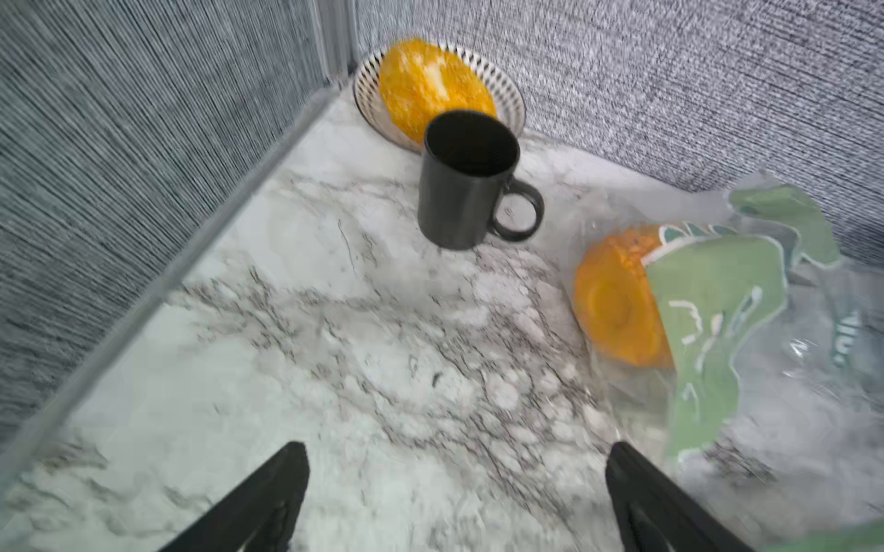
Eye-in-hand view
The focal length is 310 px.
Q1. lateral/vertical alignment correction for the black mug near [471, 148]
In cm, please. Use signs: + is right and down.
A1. (1.8, -6.1)

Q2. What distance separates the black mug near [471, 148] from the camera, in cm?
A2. 29.0

